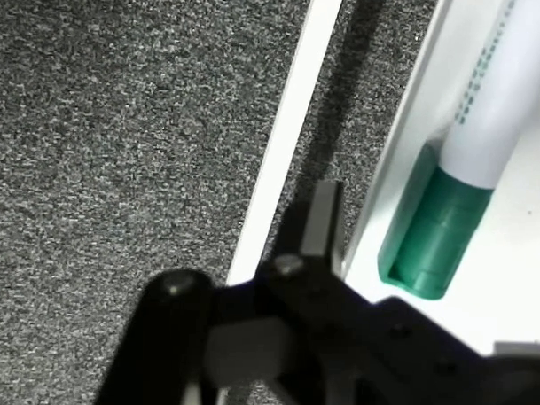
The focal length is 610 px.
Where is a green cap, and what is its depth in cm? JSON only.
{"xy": [438, 216], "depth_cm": 15.3}
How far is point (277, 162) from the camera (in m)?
0.649
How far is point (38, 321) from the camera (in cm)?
88.1
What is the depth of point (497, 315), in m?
0.187
